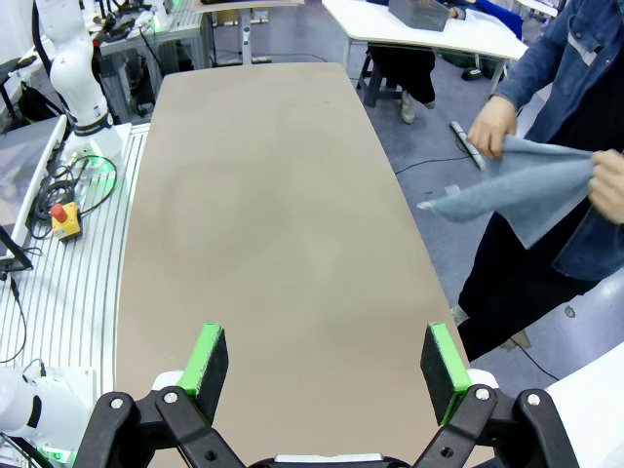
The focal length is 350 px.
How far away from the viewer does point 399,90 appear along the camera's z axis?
251.7 cm

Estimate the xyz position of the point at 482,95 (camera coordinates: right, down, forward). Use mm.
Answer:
(1551, -1355, 2818)

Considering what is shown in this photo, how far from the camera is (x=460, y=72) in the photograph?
10.019 feet

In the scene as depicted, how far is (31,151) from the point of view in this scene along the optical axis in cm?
90.1

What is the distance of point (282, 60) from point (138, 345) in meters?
2.92

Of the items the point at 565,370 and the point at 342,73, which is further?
the point at 565,370

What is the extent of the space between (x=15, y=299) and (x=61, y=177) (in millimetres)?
410

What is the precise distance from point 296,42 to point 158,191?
9.895 ft

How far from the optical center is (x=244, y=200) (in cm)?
72.6

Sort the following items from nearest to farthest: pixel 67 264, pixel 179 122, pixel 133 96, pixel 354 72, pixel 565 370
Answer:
pixel 67 264 → pixel 179 122 → pixel 565 370 → pixel 133 96 → pixel 354 72

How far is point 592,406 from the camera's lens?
0.50 meters

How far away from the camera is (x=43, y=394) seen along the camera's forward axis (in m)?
0.44

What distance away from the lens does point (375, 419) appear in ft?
1.63

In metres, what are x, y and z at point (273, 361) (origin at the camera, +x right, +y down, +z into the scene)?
(-0.065, 0.191, 0.541)

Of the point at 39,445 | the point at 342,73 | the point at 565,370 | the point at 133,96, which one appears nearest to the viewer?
the point at 39,445

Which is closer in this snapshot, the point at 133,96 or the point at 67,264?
the point at 67,264

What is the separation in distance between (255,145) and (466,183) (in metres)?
1.70

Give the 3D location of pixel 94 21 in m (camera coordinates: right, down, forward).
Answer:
(-1.406, -1.406, 1.626)

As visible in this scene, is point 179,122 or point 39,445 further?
point 179,122

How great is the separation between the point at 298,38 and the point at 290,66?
256.7 centimetres

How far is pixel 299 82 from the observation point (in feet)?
3.32

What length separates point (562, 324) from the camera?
1.55 m

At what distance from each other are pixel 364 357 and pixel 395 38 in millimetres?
1326
